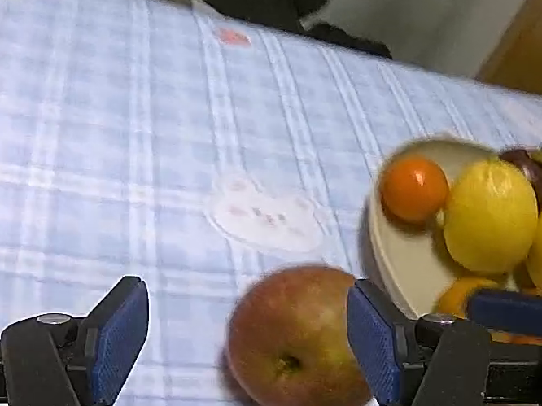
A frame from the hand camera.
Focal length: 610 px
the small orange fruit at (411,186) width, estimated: 37 mm
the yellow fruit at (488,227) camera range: 285 mm
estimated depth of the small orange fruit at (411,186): 312 mm
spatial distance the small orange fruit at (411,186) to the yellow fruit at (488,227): 48 mm
